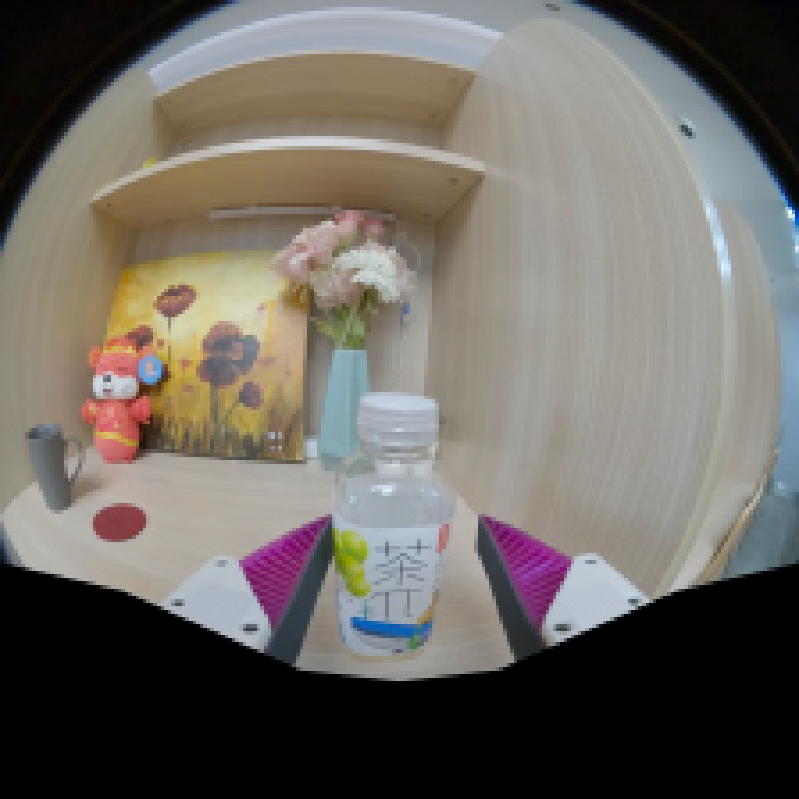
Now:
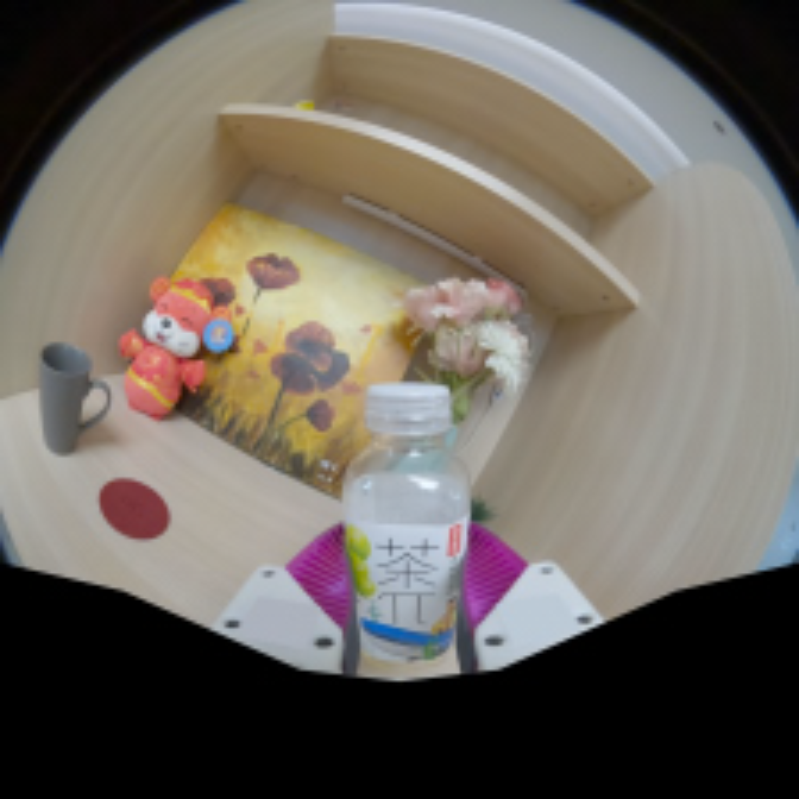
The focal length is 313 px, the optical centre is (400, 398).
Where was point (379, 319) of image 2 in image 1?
[269, 294]
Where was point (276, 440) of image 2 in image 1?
[225, 433]
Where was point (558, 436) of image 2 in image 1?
[463, 320]
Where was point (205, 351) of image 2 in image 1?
[144, 387]
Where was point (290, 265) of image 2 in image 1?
[186, 288]
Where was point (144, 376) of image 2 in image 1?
[107, 429]
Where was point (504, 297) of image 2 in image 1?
[353, 223]
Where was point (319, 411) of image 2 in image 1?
[248, 392]
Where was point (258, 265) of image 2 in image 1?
[163, 301]
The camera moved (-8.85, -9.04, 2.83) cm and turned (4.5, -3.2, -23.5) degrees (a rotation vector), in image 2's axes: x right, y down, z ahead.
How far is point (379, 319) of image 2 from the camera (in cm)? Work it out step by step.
In image 1: (269, 294)
Lens distortion: too large to triangulate
Depth by eye ≈ 51.5 cm
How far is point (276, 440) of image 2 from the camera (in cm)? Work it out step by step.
In image 1: (225, 433)
Lens distortion: too large to triangulate
Depth by eye ≈ 47.6 cm
